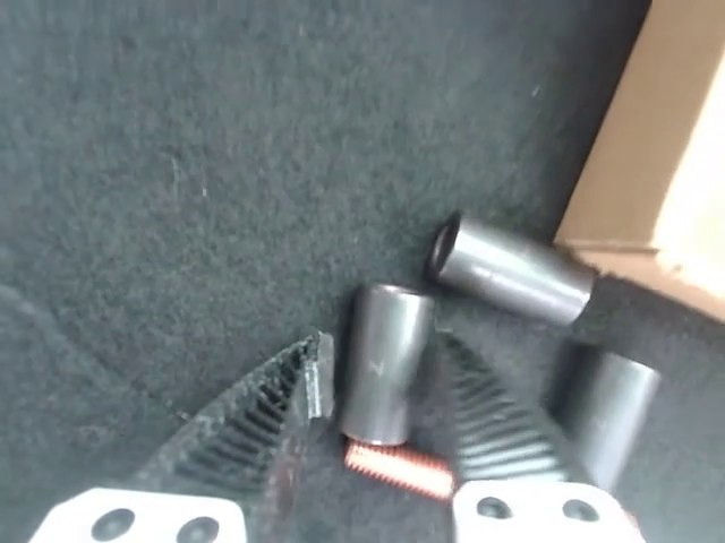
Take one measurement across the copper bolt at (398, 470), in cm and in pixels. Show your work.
True span ~ 1.0 cm
Opposite edges: (393, 485), (407, 446)
Apparent span = sqrt((407 - 393)**2 + (485 - 446)**2) = 41 px
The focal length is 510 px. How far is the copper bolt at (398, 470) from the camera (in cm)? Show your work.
Distance = focal length * true span / apparent span = 510 * 1.0 / 41 = 12.4 cm
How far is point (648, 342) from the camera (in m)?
0.147
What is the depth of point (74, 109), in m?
0.134
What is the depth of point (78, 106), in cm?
13.4
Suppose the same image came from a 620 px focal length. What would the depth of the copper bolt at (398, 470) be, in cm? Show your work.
Distance = focal length * true span / apparent span = 620 * 1.0 / 41 = 15.1 cm
